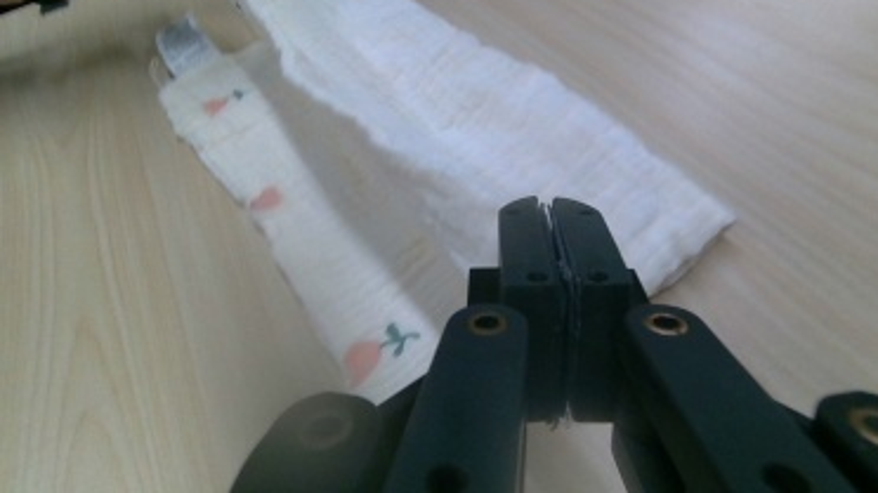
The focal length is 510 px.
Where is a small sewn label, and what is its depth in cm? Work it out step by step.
Position in the image: (185, 45)
Endpoints: (163, 56), (206, 35)
Span in pixels = sqrt((206 - 163)^2 + (56 - 35)^2) = 48 px
Physical span: about 3.0 cm
Distance from the camera = focal length * physical span / span in pixels = 510 * 3.0 / 48 = 31.9 cm
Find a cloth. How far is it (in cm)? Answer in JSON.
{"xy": [374, 156], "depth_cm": 23.1}
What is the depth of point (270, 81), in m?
0.295
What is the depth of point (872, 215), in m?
0.181
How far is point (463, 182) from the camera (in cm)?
20.1
